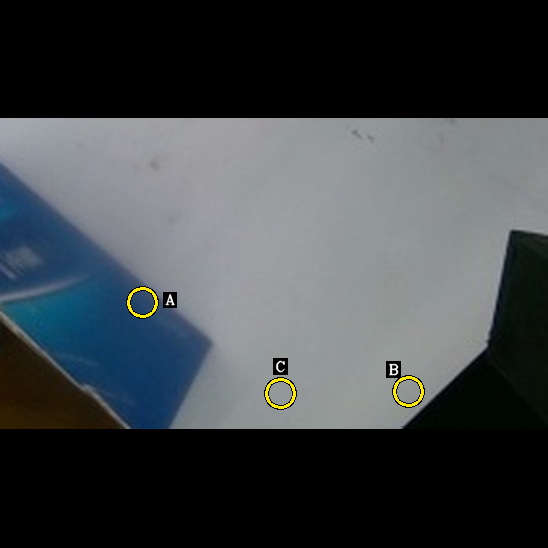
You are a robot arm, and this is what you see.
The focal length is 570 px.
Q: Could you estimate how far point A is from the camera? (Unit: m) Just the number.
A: 0.391
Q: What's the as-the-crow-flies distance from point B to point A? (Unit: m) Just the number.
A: 0.199
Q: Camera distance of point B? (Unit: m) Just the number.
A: 0.431
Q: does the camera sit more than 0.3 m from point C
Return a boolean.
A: true
